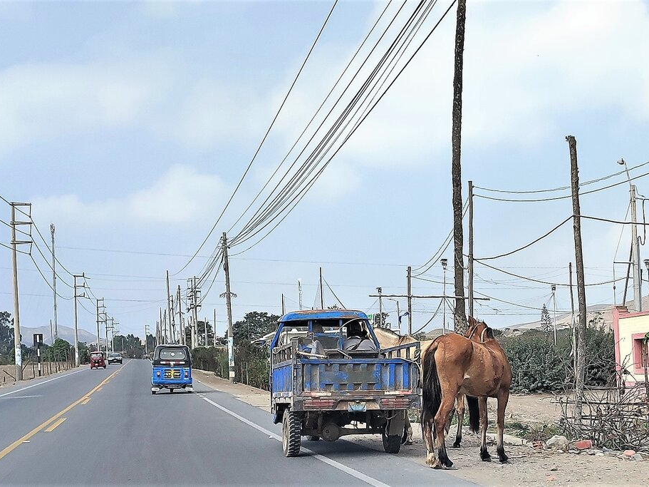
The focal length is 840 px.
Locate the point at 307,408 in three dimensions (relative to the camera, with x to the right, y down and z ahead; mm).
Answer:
(-279, 2687, 13771)

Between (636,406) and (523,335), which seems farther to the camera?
(523,335)

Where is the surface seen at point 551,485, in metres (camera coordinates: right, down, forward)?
(2.99, 3.18, 11.15)

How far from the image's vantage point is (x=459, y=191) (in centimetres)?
2024

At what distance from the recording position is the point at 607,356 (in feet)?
132

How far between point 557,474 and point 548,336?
38.9 metres

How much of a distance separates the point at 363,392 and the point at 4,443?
326 inches

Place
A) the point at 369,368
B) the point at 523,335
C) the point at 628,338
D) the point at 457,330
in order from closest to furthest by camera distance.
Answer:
the point at 369,368
the point at 457,330
the point at 628,338
the point at 523,335

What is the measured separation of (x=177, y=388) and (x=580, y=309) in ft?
75.8

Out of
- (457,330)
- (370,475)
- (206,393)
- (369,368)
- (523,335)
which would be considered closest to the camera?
(370,475)

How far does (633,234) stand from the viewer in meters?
39.2

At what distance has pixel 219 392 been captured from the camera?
136 feet

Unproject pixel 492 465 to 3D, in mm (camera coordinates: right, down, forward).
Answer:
(2611, 3441, 13130)

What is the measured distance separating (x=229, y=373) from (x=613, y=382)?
44441 millimetres

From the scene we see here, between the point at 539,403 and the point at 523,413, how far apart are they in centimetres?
707

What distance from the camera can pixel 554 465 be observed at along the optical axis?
509 inches

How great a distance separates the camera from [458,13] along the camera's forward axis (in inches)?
820

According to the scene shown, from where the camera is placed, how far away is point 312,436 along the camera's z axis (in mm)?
15358

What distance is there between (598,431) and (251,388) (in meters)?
34.3

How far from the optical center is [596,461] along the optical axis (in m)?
13.1

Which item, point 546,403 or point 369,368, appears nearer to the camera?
point 369,368

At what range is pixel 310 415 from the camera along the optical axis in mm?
14506

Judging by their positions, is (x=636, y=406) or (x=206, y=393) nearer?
(x=636, y=406)
